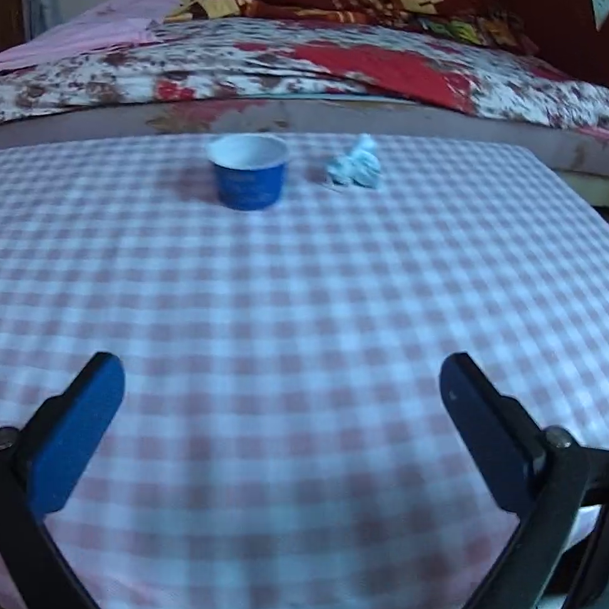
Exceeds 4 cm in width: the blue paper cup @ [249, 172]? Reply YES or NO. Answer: YES
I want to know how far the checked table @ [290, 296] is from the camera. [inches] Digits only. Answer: 11.3
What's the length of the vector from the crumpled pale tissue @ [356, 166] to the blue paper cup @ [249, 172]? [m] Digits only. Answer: 0.135
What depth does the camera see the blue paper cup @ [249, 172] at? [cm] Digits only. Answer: 33.6
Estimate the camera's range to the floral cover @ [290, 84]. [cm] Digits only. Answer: 55.2
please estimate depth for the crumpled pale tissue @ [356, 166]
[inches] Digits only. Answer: 16.1
